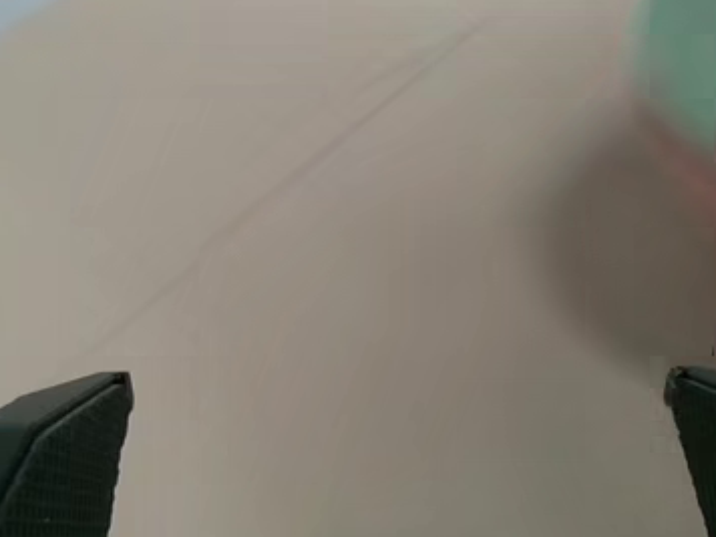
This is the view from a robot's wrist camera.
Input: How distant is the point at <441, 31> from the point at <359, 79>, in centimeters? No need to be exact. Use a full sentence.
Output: The estimated distance from the point at <441, 31> to the point at <359, 79> is 4 cm.
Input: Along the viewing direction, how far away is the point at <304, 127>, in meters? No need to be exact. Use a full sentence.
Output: Relative to the camera, the point at <304, 127> sits at a depth of 0.36 m.
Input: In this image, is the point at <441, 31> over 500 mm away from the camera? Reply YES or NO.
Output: NO
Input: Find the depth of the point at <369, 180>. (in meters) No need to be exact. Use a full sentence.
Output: In this image, the depth of the point at <369, 180> is roughly 0.31 m.
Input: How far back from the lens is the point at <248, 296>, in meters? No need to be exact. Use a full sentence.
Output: The estimated depth of the point at <248, 296> from the camera is 0.29 m.
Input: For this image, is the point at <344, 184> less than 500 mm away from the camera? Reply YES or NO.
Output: YES
